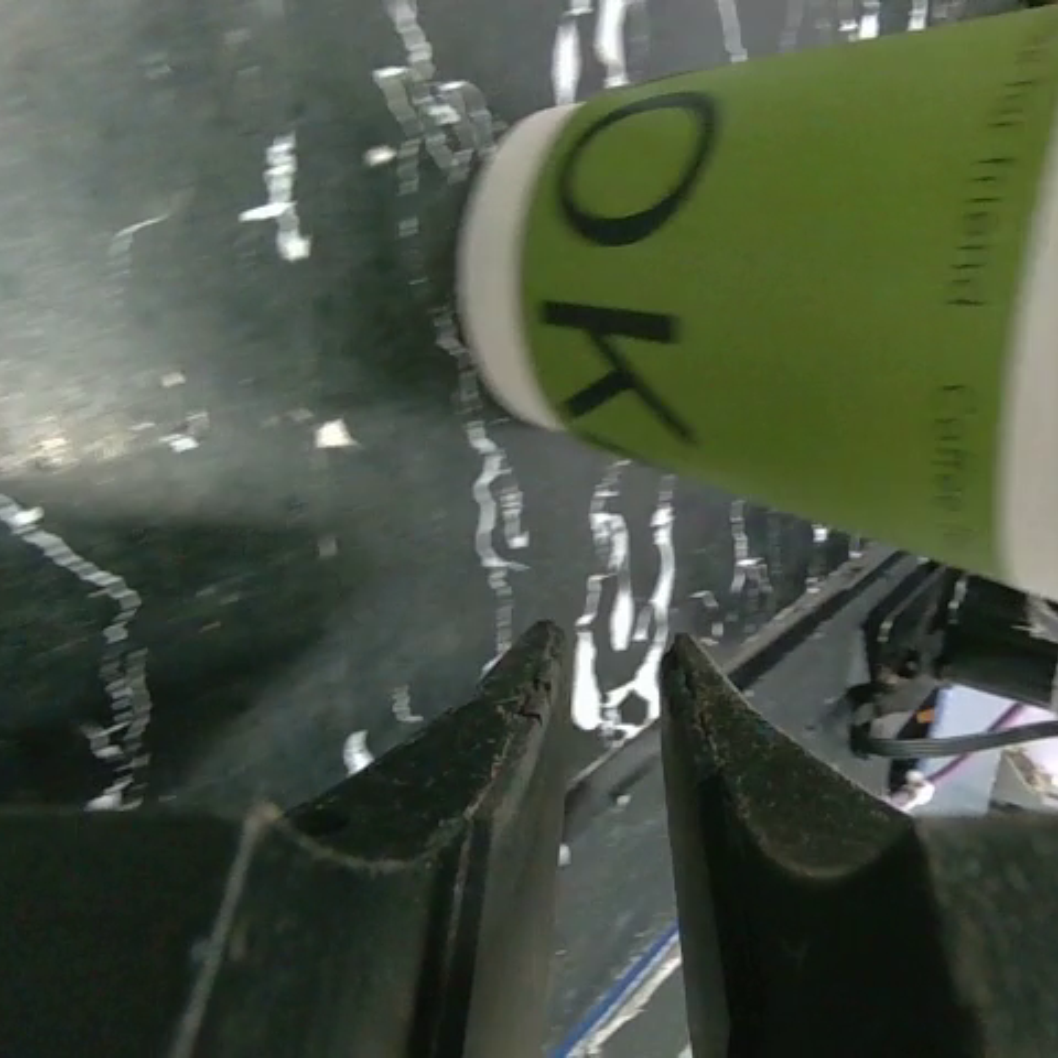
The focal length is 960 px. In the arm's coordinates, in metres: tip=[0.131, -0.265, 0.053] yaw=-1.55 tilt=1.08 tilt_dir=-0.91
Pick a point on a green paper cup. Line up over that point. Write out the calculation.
Green paper cup: at (847, 263)
Where the gripper would land: (420, 596)
Error right in the image ≈ -0.001 m
Error up in the image ≈ 0.059 m
Image right, in the arm's axes = (cos(yaw), sin(yaw)) = (cos(-1.55), sin(-1.55)) = (0.021, -1.000)
Image up, in the arm's axes = (-sin(yaw), cos(yaw)) = (1.000, 0.021)
Move = error right × image right + error up × image up = -0.001 × (0.021, -1.000) + 0.059 × (1.000, 0.021) = (0.059, 0.002) m
Goal = tip + move = (0.131, -0.265) + (0.059, 0.002) = (0.190, -0.263) m
Length of the move = √(0.059² + 0.002²) = 0.059 m
Lined up to begin with (within 0.02 m)? 0.059 ≥ 0.02, so no
